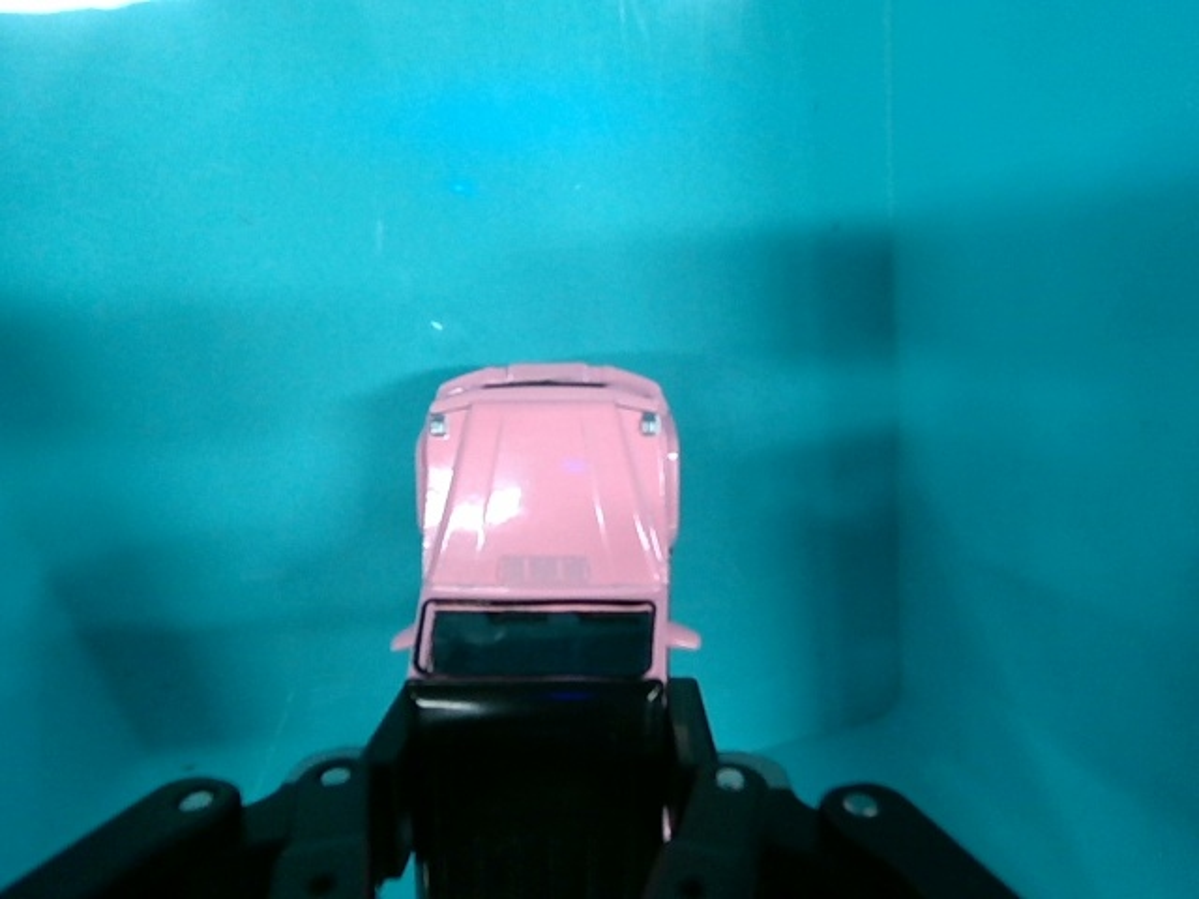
Prompt: What's the pink jeep toy at x=547, y=463's width?
Response: It measures about 5.3 cm.

Prompt: Could you estimate how far the turquoise bin at x=443, y=176 is from the camera?
Response: 16.5 cm.

Prompt: Depth of the pink jeep toy at x=547, y=463 from the viewer?
Response: Somewhere near 14.9 cm.

